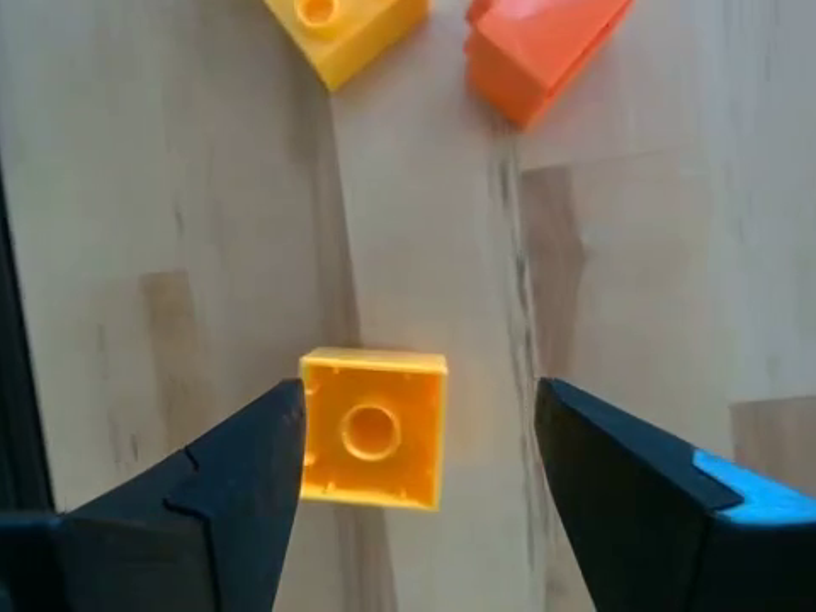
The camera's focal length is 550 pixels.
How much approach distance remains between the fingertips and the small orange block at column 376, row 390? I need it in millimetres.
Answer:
15 millimetres
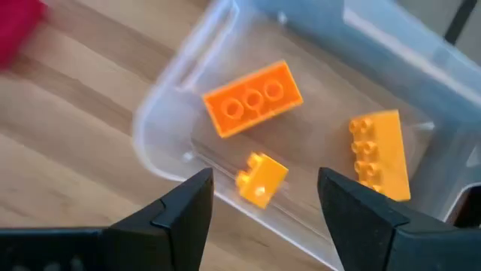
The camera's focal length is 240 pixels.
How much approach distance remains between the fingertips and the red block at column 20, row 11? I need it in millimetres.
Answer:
95 millimetres
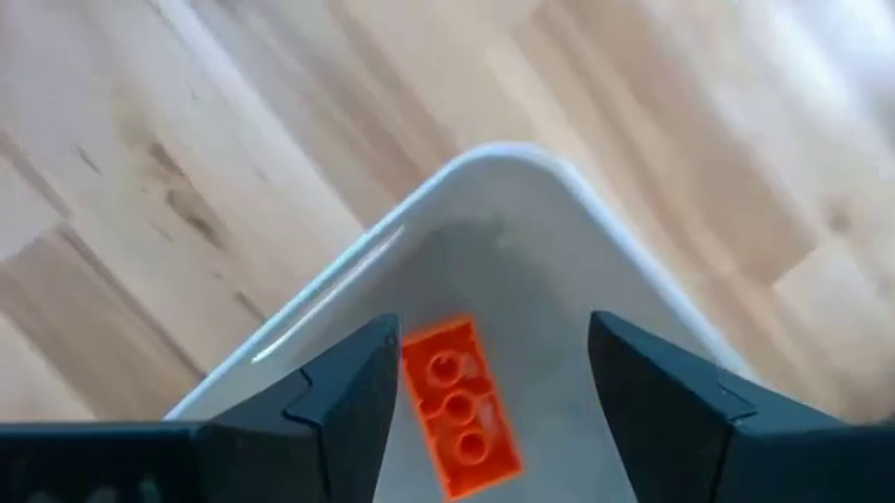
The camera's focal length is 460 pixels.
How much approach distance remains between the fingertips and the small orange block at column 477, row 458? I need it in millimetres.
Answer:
41 millimetres
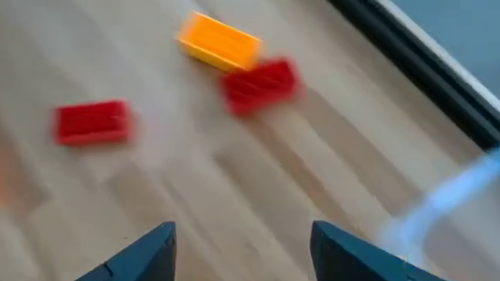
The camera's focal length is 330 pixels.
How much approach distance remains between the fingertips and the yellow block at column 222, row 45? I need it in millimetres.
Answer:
224 millimetres
